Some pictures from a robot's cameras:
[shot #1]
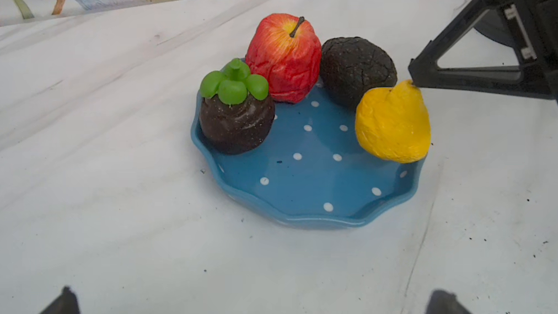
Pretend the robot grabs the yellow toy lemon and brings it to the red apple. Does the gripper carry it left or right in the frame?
Left.
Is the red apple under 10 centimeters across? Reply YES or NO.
YES.
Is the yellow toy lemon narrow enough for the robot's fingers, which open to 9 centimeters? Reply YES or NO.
YES.
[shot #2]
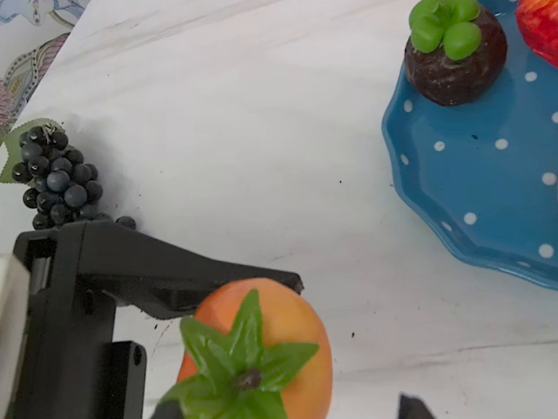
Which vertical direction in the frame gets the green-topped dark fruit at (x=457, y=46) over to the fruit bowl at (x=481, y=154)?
Down.
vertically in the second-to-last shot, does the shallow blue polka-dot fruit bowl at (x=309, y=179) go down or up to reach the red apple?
Up.
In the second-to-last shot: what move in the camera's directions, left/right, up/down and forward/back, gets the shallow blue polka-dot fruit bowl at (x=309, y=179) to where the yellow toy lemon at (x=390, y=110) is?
5.6 centimeters to the right, 5.0 centimeters up, 1.7 centimeters back.
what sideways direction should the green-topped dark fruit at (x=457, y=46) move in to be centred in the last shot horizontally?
Left.
